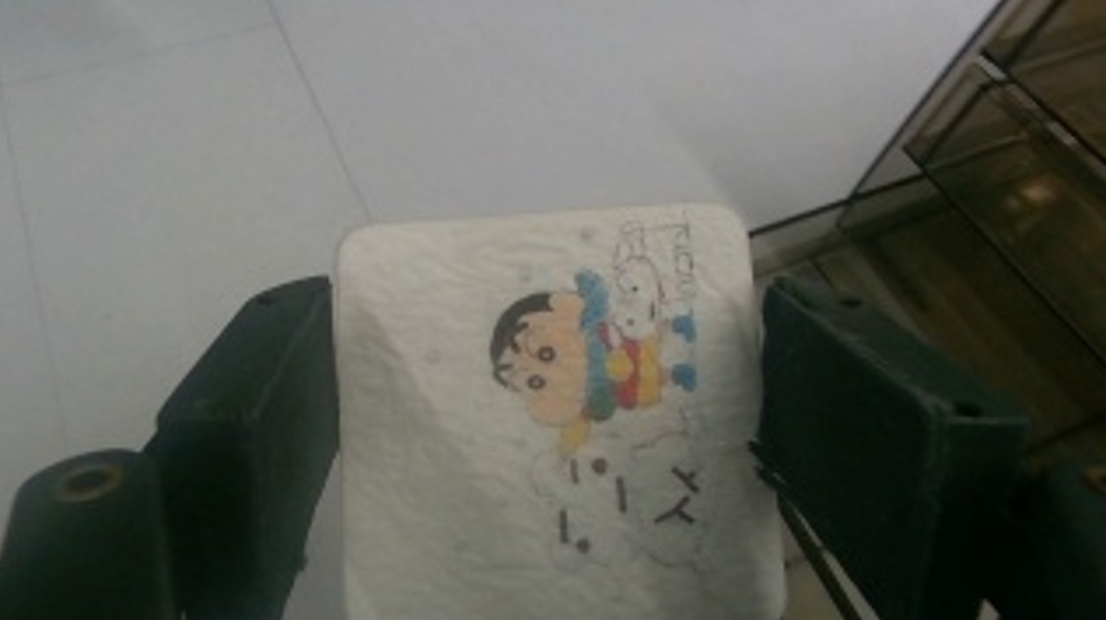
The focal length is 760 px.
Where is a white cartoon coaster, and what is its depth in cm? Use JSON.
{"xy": [561, 509], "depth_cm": 8.4}
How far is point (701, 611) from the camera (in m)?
0.083
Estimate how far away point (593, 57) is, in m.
0.270
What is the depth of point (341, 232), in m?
0.221
